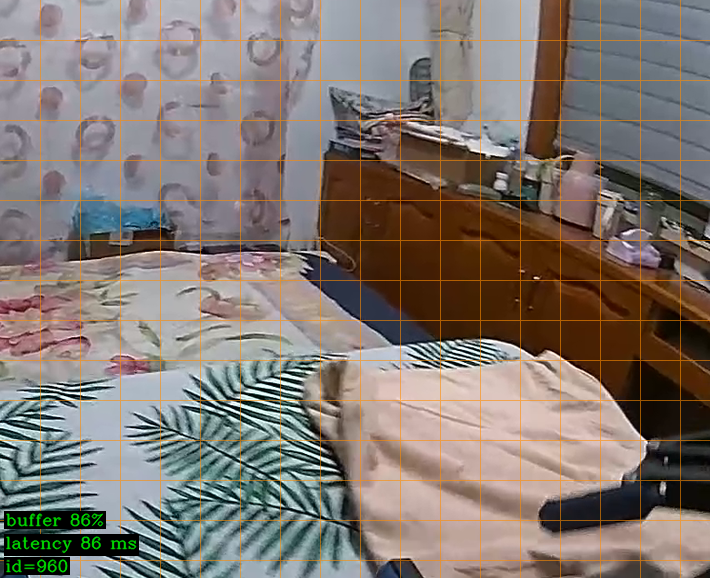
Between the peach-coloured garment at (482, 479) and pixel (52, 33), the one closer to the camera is the peach-coloured garment at (482, 479).
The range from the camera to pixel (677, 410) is one hundred thirty-seven centimetres.
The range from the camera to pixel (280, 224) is two hundred thirty-four centimetres.
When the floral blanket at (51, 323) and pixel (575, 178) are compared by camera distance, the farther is pixel (575, 178).
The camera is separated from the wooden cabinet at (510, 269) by one hundred sixty-seven centimetres.
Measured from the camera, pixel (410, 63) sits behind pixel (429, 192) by fifty-one centimetres.
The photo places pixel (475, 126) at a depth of two hundred twenty-one centimetres.
